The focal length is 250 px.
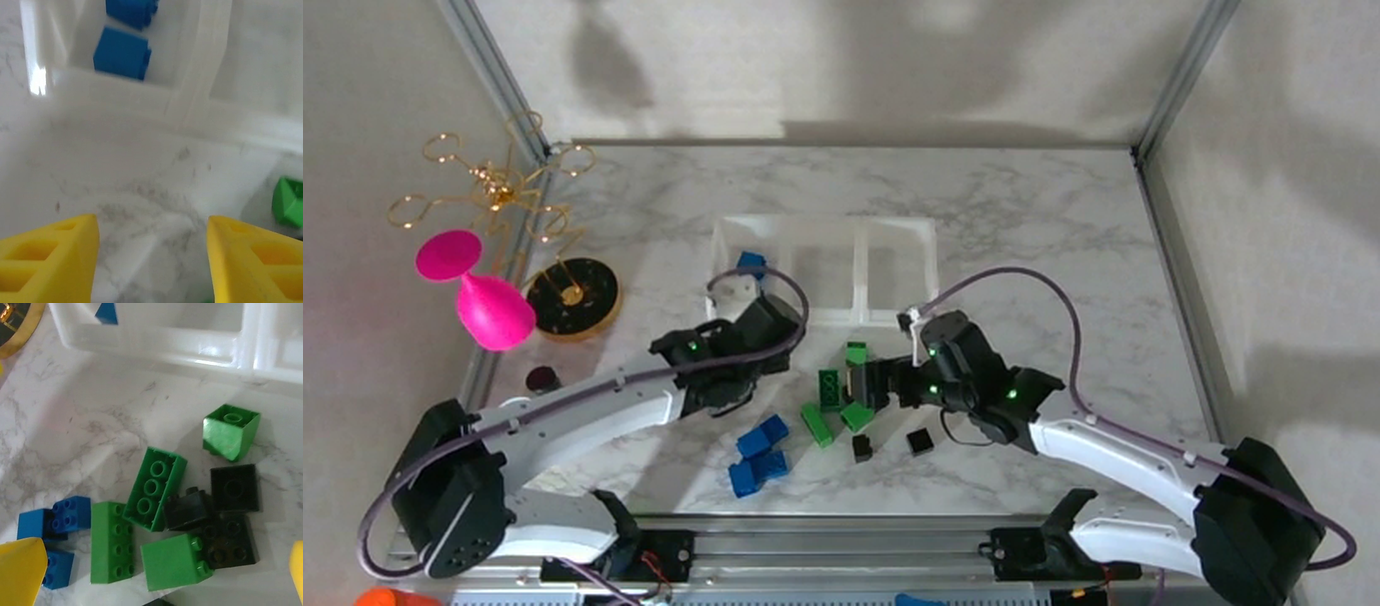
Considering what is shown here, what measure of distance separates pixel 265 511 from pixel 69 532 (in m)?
0.196

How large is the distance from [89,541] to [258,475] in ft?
0.563

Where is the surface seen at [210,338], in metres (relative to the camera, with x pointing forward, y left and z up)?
(0.185, -0.045, 0.088)

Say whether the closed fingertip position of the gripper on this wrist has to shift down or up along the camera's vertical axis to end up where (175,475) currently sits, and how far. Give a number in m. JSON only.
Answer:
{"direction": "up", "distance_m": 0.020}

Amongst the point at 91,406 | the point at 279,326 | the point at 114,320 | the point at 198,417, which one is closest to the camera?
the point at 279,326

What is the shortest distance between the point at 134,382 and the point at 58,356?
0.537 feet

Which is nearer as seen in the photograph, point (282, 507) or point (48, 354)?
point (282, 507)

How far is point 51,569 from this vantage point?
0.238 m

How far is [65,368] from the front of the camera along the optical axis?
352 mm

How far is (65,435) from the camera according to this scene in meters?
0.313

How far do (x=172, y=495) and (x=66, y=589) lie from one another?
156 millimetres

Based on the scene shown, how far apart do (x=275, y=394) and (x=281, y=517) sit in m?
0.095

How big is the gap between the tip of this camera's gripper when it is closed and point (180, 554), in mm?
79

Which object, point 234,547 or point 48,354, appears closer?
point 234,547

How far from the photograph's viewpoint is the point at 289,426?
0.587 ft

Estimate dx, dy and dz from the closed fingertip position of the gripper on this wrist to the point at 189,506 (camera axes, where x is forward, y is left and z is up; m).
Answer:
(0.078, -0.020, 0.001)

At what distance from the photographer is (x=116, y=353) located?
26.2 cm

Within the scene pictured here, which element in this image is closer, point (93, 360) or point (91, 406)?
point (91, 406)

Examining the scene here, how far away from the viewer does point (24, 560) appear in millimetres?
83

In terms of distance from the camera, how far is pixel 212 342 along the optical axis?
0.609 ft

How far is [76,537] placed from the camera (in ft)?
0.849

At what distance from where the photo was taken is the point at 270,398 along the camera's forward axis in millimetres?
192

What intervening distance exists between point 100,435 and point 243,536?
0.184 meters

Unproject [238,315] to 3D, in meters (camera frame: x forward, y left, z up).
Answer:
(0.225, -0.081, 0.129)

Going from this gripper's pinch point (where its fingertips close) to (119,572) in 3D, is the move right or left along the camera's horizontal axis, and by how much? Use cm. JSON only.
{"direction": "left", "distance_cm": 3.2}

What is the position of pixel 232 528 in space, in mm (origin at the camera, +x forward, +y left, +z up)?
(162, -54, -50)

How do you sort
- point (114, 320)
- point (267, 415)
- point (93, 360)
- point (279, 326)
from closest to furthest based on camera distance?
point (279, 326)
point (267, 415)
point (114, 320)
point (93, 360)
